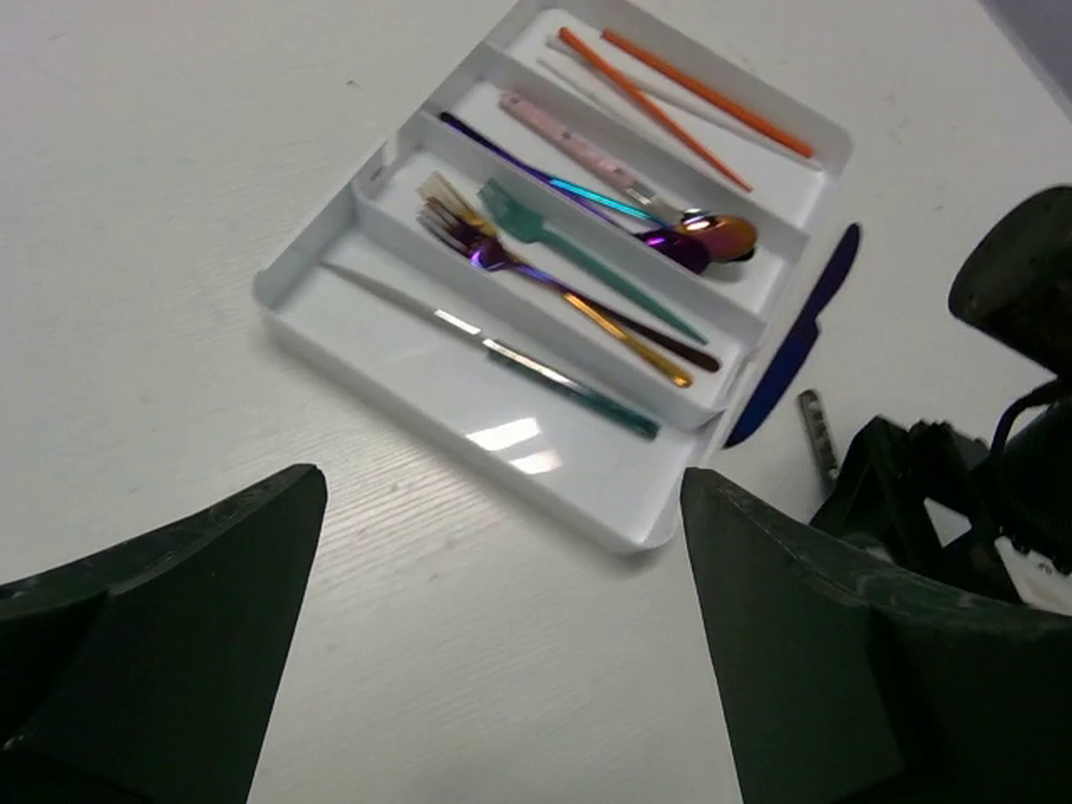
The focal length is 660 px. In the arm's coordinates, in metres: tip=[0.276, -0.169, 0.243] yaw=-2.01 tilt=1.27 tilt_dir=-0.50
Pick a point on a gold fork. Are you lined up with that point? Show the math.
Gold fork: at (438, 191)
Going straight down, the gripper lands at: (435, 592)
Offset right in the image ≈ -0.013 m
Offset up in the image ≈ 0.257 m
Image right, in the arm's axes = (cos(yaw), sin(yaw)) = (cos(-2.01), sin(-2.01)) = (-0.425, -0.905)
Image up, in the arm's axes = (-sin(yaw), cos(yaw)) = (0.905, -0.425)
Move = offset right × image right + offset up × image up = -0.013 × (-0.425, -0.905) + 0.257 × (0.905, -0.425) = (0.238, -0.097) m
New position = tip + move = (0.276, -0.169) + (0.238, -0.097) = (0.514, -0.266) m
Length of the move = √(0.238² + (-0.097)²) = 0.257 m
Lined up (within 0.02 m)? 0.257 ≥ 0.02, so no
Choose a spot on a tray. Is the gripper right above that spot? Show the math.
Tray: at (608, 481)
Going straight down, the gripper lands at: (435, 592)
Offset right in the image ≈ 0.100 m
Offset up in the image ≈ 0.066 m
Image right, in the arm's axes = (cos(yaw), sin(yaw)) = (cos(-2.01), sin(-2.01)) = (-0.425, -0.905)
Image up, in the arm's axes = (-sin(yaw), cos(yaw)) = (0.905, -0.425)
Move = offset right × image right + offset up × image up = 0.100 × (-0.425, -0.905) + 0.066 × (0.905, -0.425) = (0.017, -0.119) m
New position = tip + move = (0.276, -0.169) + (0.017, -0.119) = (0.293, -0.288) m
Length of the move = √(0.017² + (-0.119)²) = 0.120 m
Lined up (within 0.02 m)? 0.120 ≥ 0.02, so no
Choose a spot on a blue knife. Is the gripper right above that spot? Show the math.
Blue knife: at (791, 355)
Going straight down, the gripper lands at: (435, 592)
Offset right in the image ≈ 0.232 m
Offset up in the image ≈ 0.159 m
Image right, in the arm's axes = (cos(yaw), sin(yaw)) = (cos(-2.01), sin(-2.01)) = (-0.425, -0.905)
Image up, in the arm's axes = (-sin(yaw), cos(yaw)) = (0.905, -0.425)
Move = offset right × image right + offset up × image up = 0.232 × (-0.425, -0.905) + 0.159 × (0.905, -0.425) = (0.045, -0.278) m
New position = tip + move = (0.276, -0.169) + (0.045, -0.278) = (0.321, -0.447) m
Length of the move = √(0.045² + (-0.278)²) = 0.282 m
Lined up (within 0.02 m)? 0.282 ≥ 0.02, so no
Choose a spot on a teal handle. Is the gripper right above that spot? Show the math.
Teal handle: at (499, 352)
Going straight down, the gripper lands at: (435, 592)
Offset right in the image ≈ 0.032 m
Offset up in the image ≈ 0.144 m
Image right, in the arm's axes = (cos(yaw), sin(yaw)) = (cos(-2.01), sin(-2.01)) = (-0.425, -0.905)
Image up, in the arm's axes = (-sin(yaw), cos(yaw)) = (0.905, -0.425)
Move = offset right × image right + offset up × image up = 0.032 × (-0.425, -0.905) + 0.144 × (0.905, -0.425) = (0.117, -0.090) m
New position = tip + move = (0.276, -0.169) + (0.117, -0.090) = (0.393, -0.259) m
Length of the move = √(0.117² + (-0.090)²) = 0.148 m
Lined up (within 0.02 m)? 0.148 ≥ 0.02, so no
